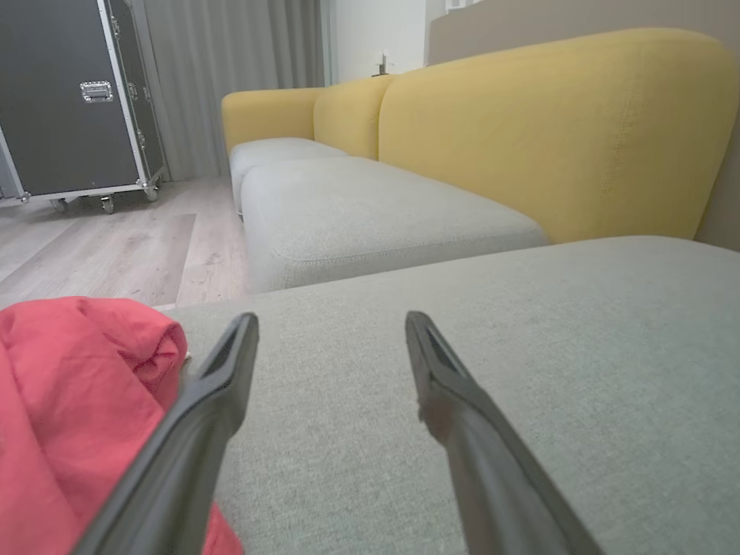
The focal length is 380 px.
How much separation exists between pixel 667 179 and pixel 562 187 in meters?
0.175

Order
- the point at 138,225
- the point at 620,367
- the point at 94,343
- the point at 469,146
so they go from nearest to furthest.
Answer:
the point at 94,343 → the point at 620,367 → the point at 469,146 → the point at 138,225

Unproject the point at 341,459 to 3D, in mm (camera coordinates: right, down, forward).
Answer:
(-16, 104, 209)

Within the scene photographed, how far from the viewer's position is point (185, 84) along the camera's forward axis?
9.926ft

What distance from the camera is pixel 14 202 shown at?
8.395ft

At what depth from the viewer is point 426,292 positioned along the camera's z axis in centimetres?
40.4

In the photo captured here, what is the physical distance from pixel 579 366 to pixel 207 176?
3576 mm

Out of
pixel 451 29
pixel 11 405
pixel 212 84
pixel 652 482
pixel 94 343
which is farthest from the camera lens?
pixel 212 84

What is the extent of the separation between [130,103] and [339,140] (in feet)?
4.222

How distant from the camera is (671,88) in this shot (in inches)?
26.59

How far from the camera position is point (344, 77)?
9.618 ft

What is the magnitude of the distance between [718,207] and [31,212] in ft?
10.981

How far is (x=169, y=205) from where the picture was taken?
2367 mm

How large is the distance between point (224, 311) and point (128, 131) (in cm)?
230.4

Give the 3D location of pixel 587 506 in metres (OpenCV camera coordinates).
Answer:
(0.110, 0.115, 0.192)

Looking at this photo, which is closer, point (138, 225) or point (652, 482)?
point (652, 482)

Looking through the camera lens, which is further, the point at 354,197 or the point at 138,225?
the point at 138,225

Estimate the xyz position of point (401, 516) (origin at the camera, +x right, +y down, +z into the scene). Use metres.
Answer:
(0.016, 0.119, 0.183)

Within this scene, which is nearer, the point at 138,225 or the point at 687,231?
the point at 687,231

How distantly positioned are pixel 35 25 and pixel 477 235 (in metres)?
2.497

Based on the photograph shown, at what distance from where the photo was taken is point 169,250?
1.615 meters

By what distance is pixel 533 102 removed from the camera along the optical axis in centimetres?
84.7

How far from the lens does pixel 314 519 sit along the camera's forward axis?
17.8 cm
